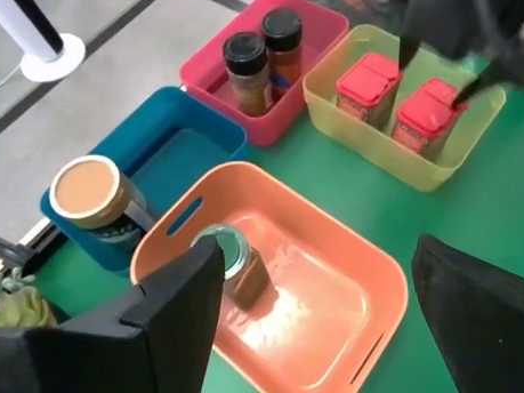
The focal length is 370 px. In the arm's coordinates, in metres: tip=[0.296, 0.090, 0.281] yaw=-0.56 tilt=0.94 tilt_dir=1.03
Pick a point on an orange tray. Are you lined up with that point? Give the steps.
Orange tray: pixel (304, 345)
Where the gripper would land if lowered straight down: (305, 376)
Gap right in the picture: about -0.001 m
Gap up in the picture: about 0.026 m
Picture right, in the arm's axes = (cos(yaw), sin(yaw)) = (cos(-0.56), sin(-0.56)) = (0.847, -0.531)
Picture up, in the arm's axes = (-sin(yaw), cos(yaw)) = (0.531, 0.847)
Move = gap right * picture right + gap up * picture up = -0.001 * (0.847, -0.531) + 0.026 * (0.531, 0.847) = (0.013, 0.023) m
New position = tip + move = (0.296, 0.090) + (0.013, 0.023) = (0.309, 0.113) m
Distance to move = sqrt(0.013^2 + 0.023^2) = 0.026 m
Lined up (within 0.02 m)? 0.026 >= 0.02, so no
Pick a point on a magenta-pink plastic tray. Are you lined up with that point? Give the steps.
Magenta-pink plastic tray: pixel (204, 77)
Where the gripper would land if lowered straight down: (305, 376)
Gap right in the picture: about -0.113 m
Gap up in the picture: about 0.326 m
Picture right, in the arm's axes = (cos(yaw), sin(yaw)) = (cos(-0.56), sin(-0.56)) = (0.847, -0.531)
Picture up, in the arm's axes = (-sin(yaw), cos(yaw)) = (0.531, 0.847)
Move = gap right * picture right + gap up * picture up = -0.113 * (0.847, -0.531) + 0.326 * (0.531, 0.847) = (0.077, 0.336) m
New position = tip + move = (0.296, 0.090) + (0.077, 0.336) = (0.373, 0.426) m
Distance to move = sqrt(0.077^2 + 0.336^2) = 0.345 m
Lined up (within 0.02 m)? 0.345 >= 0.02, so no
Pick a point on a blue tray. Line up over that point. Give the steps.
Blue tray: pixel (177, 137)
Where the gripper would land if lowered straight down: (305, 376)
Gap right in the picture: about -0.149 m
Gap up in the picture: about 0.262 m
Picture right, in the arm's axes = (cos(yaw), sin(yaw)) = (cos(-0.56), sin(-0.56)) = (0.847, -0.531)
Picture up, in the arm's axes = (-sin(yaw), cos(yaw)) = (0.531, 0.847)
Move = gap right * picture right + gap up * picture up = -0.149 * (0.847, -0.531) + 0.262 * (0.531, 0.847) = (0.013, 0.301) m
New position = tip + move = (0.296, 0.090) + (0.013, 0.301) = (0.309, 0.391) m
Distance to move = sqrt(0.013^2 + 0.301^2) = 0.301 m
Lined up before moving (within 0.02 m)? 0.301 >= 0.02, so no
